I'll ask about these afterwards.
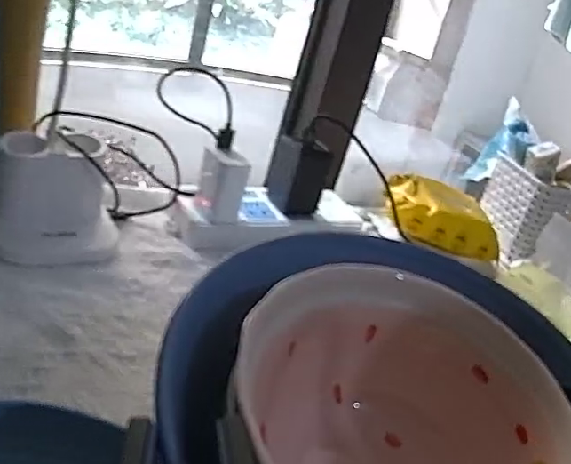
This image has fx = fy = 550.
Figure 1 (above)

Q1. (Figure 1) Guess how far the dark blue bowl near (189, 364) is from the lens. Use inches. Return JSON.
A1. {"estimate_in": 5.2}

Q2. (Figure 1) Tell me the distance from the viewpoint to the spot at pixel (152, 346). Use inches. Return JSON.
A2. {"estimate_in": 13.3}

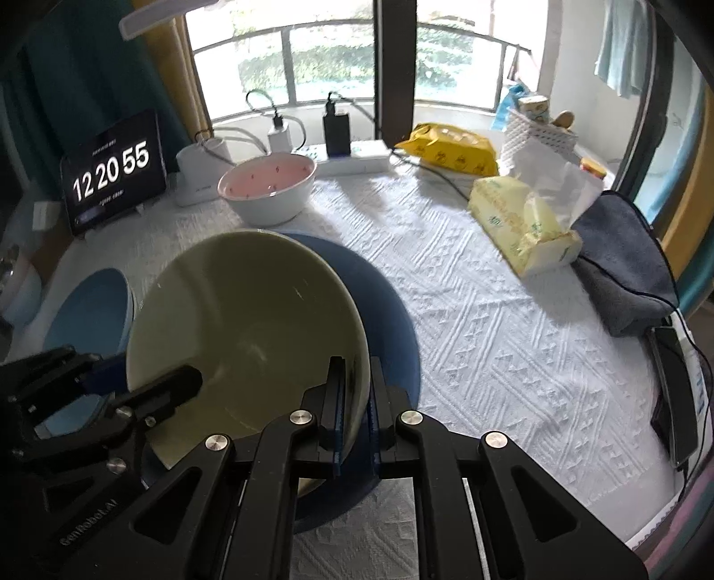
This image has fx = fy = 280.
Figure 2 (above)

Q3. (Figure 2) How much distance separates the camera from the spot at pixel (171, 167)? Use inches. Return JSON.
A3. {"estimate_in": 15.9}

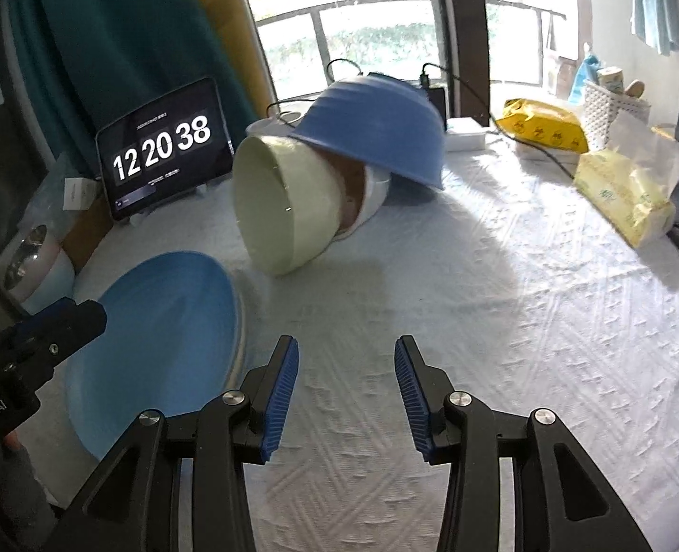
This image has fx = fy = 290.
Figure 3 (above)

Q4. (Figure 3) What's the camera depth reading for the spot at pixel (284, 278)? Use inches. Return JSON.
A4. {"estimate_in": 10.0}

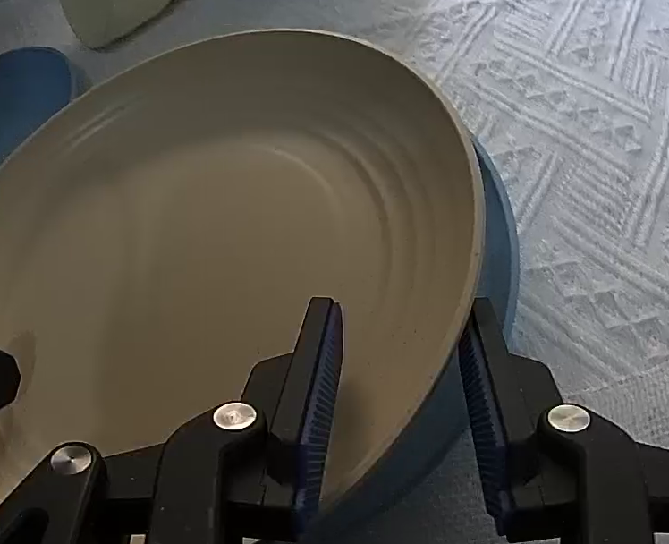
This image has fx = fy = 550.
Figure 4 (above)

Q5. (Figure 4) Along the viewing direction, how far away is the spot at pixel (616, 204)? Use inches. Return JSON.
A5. {"estimate_in": 6.9}

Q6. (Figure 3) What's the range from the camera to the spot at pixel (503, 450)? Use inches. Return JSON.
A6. {"estimate_in": 2.5}

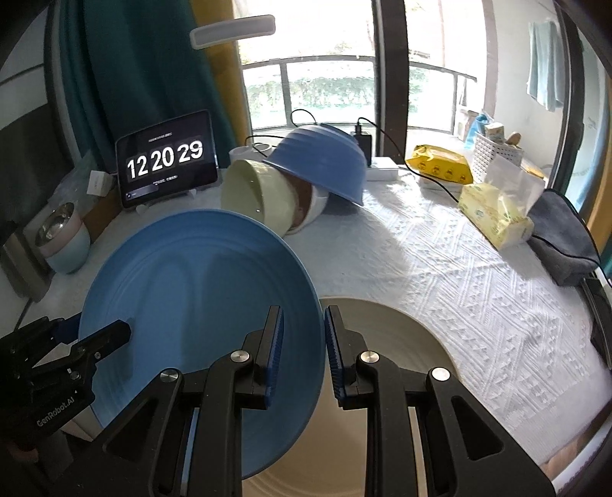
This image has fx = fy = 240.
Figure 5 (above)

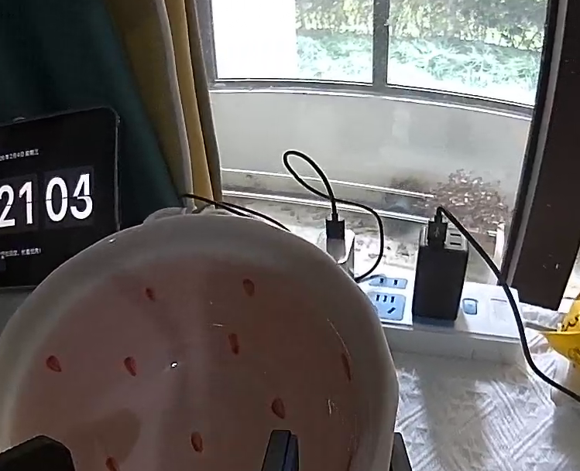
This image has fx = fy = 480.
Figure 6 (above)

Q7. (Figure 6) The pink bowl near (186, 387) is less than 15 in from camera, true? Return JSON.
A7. {"estimate": true}

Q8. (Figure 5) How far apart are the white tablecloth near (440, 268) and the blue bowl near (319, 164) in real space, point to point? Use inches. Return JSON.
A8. {"estimate_in": 7.7}

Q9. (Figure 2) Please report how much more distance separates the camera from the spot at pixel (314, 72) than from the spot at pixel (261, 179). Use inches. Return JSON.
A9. {"estimate_in": 42.1}

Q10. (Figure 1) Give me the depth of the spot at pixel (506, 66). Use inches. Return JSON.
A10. {"estimate_in": 91.9}

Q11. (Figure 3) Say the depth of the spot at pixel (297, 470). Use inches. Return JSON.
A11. {"estimate_in": 5.7}

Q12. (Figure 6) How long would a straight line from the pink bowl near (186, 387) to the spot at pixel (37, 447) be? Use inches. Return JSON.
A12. {"estimate_in": 2.7}

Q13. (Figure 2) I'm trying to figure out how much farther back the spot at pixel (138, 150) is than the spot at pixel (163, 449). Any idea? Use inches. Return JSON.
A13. {"estimate_in": 9.2}

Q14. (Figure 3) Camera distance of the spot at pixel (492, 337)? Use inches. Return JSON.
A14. {"estimate_in": 7.0}

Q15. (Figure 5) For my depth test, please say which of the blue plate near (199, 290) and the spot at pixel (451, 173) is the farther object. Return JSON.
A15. {"estimate": "spot at pixel (451, 173)"}

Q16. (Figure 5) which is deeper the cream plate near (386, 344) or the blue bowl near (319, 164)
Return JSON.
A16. {"estimate": "blue bowl"}

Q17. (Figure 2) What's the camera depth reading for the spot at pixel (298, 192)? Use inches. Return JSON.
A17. {"estimate_in": 10.7}

